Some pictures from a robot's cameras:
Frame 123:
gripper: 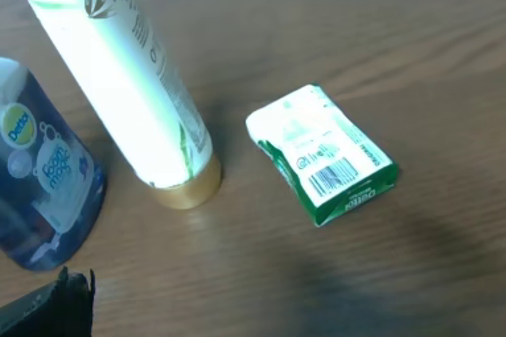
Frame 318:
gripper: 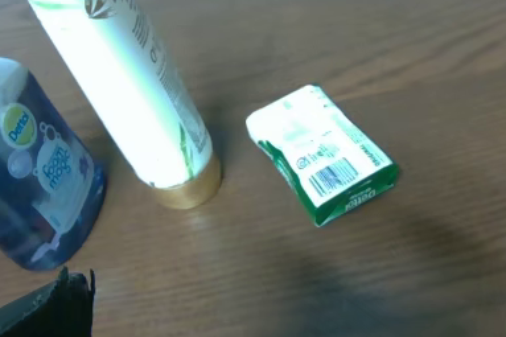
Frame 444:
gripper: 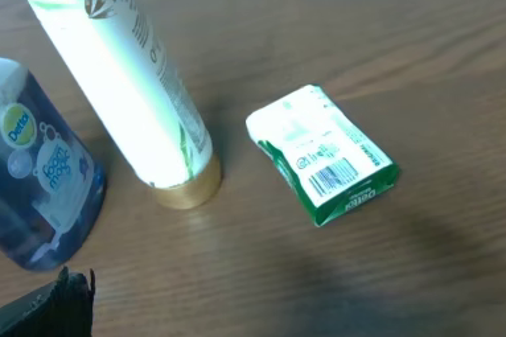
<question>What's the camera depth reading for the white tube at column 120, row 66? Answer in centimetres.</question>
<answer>18.9 centimeters</answer>
